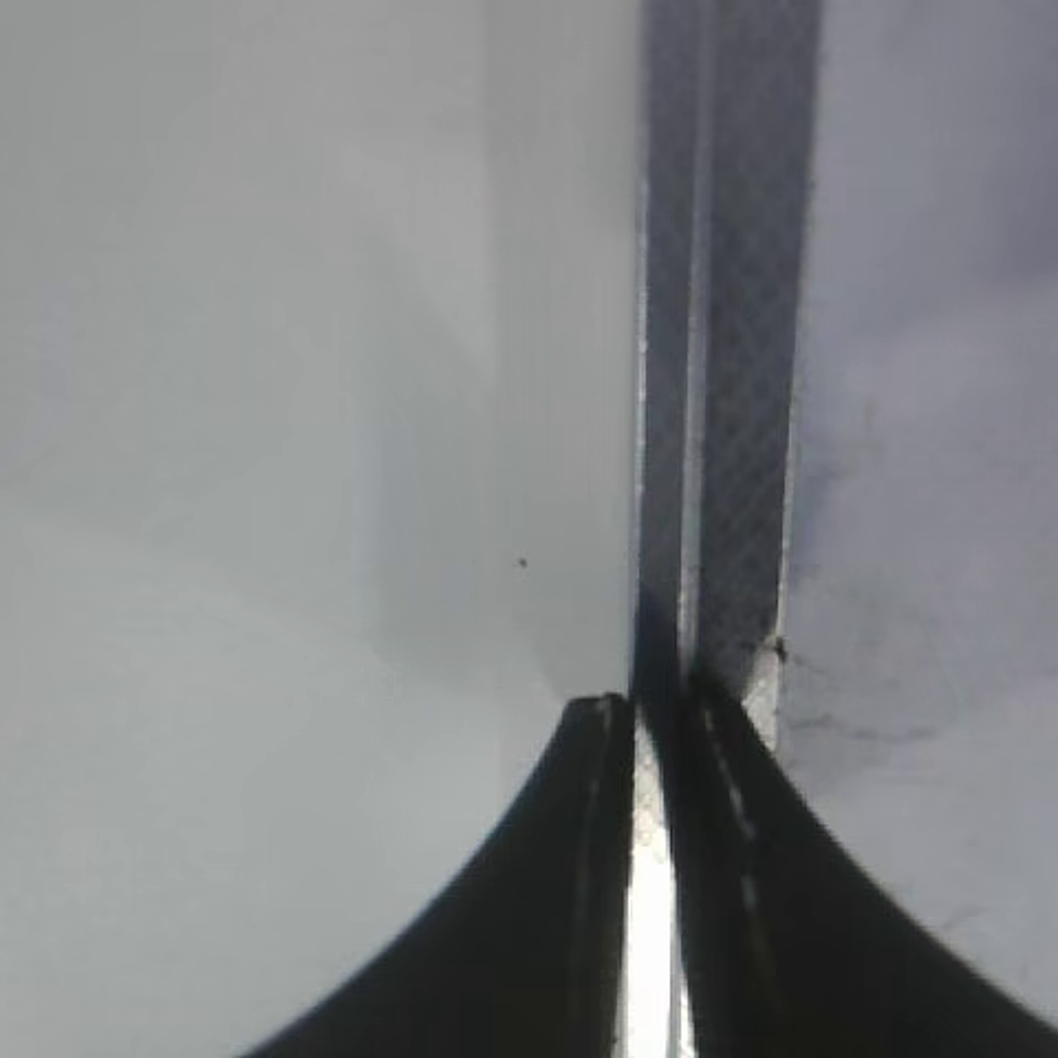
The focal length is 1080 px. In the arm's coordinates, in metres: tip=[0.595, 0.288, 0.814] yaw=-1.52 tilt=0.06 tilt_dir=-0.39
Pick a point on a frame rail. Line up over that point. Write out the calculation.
Frame rail: at (737, 331)
Where the gripper would land: (652, 712)
Offset right in the image: about 0.009 m
Offset up in the image: about 0.051 m
Image right, in the arm's axes = (cos(yaw), sin(yaw)) = (cos(-1.52), sin(-1.52)) = (0.051, -0.999)
Image up, in the arm's axes = (-sin(yaw), cos(yaw)) = (0.999, 0.051)
Move = offset right * image right + offset up * image up = 0.009 * (0.051, -0.999) + 0.051 * (0.999, 0.051) = (0.051, -0.006) m
New position = tip + move = (0.595, 0.288) + (0.051, -0.006) = (0.646, 0.282) m
Length of the move = sqrt(0.051^2 + (-0.006)^2) = 0.051 m
Lined up before the move (within 0.02 m)? 0.051 >= 0.02, so no
